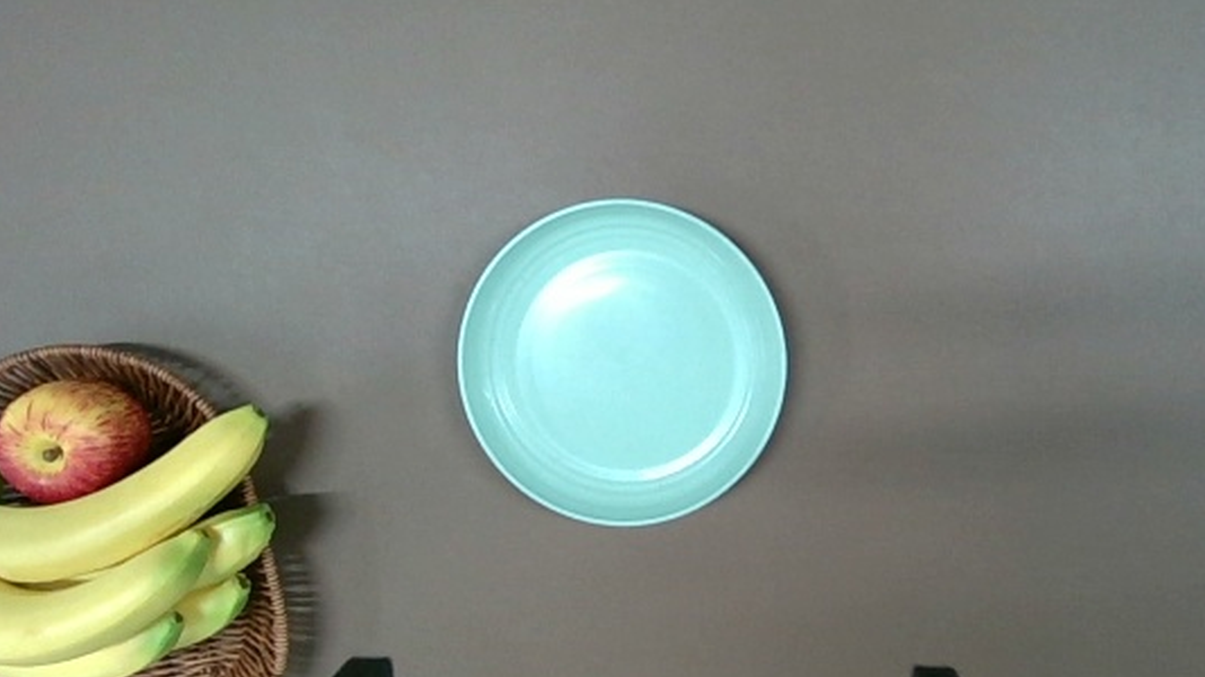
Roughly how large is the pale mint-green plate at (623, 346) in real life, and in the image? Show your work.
Actual size ≈ 19.9 cm
Edges: (459, 363), (786, 363)
Apparent size = 786 - 459 = 327 px
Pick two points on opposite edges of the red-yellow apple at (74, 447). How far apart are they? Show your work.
Actual size ≈ 6.6 cm
Edges: (43, 384), (95, 489)
Apparent size = √((95 - 43)² + (489 - 384)²) = 117 px
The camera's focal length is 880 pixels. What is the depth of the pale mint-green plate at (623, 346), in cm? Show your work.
Depth = focal length × actual size / apparent size = 880 × 19.9 / 327 = 53.6 cm
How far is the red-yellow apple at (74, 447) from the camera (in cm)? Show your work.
Depth = focal length × actual size / apparent size = 880 × 6.6 / 117 = 49.6 cm
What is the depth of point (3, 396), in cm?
53.0
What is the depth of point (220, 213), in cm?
54.1
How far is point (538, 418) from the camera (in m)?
0.553
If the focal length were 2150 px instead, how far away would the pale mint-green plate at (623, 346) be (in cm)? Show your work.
Depth = focal length × actual size / apparent size = 2150 × 19.9 / 327 = 130.8 cm
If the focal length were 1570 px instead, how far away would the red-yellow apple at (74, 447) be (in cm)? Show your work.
Depth = focal length × actual size / apparent size = 1570 × 6.6 / 117 = 88.6 cm
